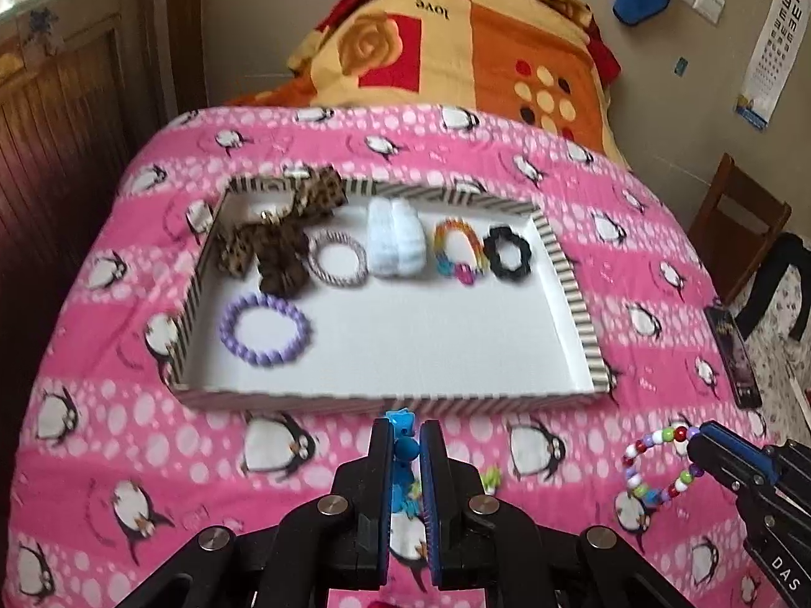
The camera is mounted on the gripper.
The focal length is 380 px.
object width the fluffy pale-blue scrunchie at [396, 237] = 0.051 meters
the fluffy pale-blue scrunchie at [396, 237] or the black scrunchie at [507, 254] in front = the fluffy pale-blue scrunchie
